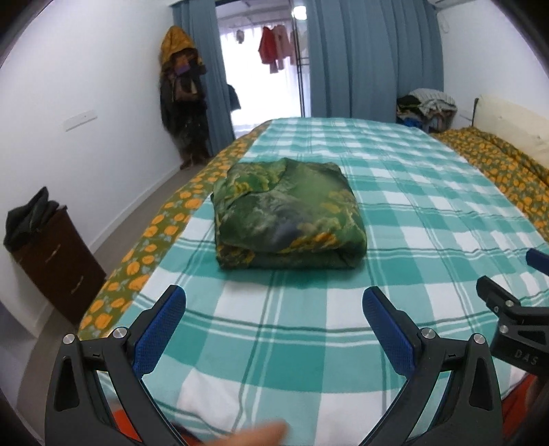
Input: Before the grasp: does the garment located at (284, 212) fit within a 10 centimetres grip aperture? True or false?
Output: false
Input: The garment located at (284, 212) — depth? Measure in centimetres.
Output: 33.7 centimetres from the camera.
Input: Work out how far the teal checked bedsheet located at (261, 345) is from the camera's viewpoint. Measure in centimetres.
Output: Depth: 25.3 centimetres.
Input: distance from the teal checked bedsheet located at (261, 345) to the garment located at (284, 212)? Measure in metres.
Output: It's about 0.204 metres.
